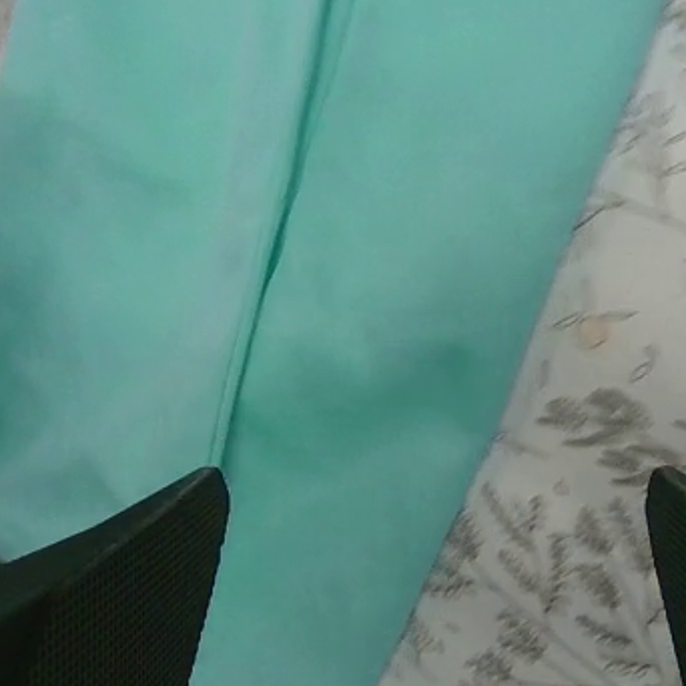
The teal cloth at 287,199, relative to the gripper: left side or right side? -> left
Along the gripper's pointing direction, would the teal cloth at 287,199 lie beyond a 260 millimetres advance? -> no
